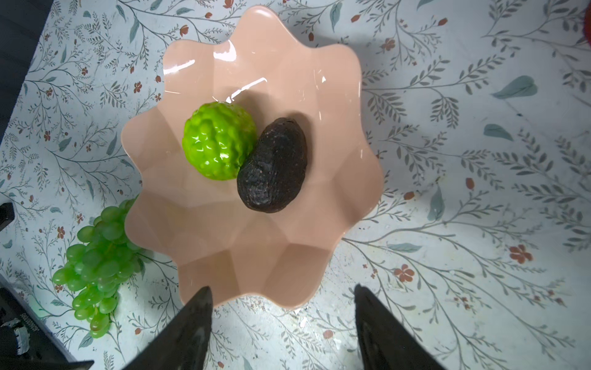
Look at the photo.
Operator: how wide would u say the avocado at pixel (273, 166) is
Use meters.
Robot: 0.054 m
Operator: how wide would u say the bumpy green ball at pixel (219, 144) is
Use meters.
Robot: 0.063 m
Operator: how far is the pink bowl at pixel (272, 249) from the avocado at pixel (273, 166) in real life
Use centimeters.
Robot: About 7.9 cm apart.
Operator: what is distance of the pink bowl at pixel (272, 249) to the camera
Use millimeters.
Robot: Depth: 203 mm.
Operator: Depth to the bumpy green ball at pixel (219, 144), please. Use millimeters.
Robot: Roughly 185 mm.
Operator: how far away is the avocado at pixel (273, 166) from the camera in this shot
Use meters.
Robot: 0.178 m or so.
